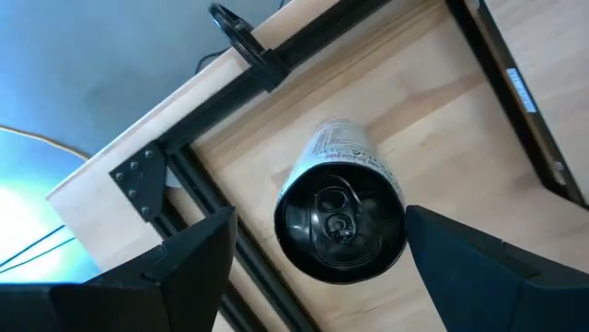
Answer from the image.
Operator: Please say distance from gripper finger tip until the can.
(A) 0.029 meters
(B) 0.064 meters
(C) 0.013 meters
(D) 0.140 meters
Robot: C
